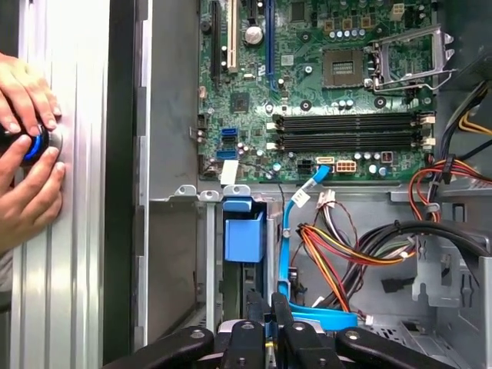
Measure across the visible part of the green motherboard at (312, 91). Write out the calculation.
Real size ≈ 24.2 cm
Opposite edges: (199, 91), (430, 91)
Size in pixels = 430 − 199 = 231 px
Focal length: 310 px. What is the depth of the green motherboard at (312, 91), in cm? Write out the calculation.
Distance = focal length × real size ÷ size in pixels = 310 × 24.2 ÷ 231 = 32.5 cm
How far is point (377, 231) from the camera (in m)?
0.281
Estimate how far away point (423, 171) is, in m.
0.279
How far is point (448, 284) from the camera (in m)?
0.256
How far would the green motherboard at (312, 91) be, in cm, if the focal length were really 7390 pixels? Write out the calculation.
Distance = focal length × real size ÷ size in pixels = 7390 × 24.2 ÷ 231 = 774.2 cm
